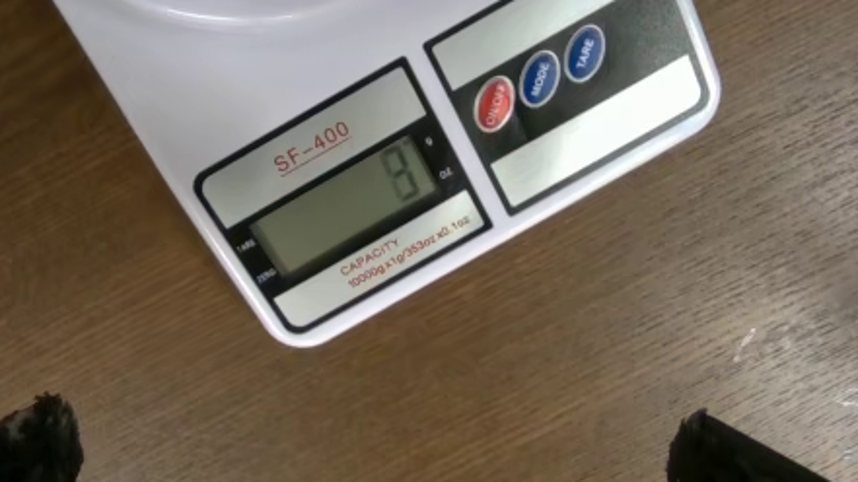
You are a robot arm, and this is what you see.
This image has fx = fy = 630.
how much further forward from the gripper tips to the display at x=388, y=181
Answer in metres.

0.096

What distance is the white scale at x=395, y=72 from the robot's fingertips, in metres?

0.107

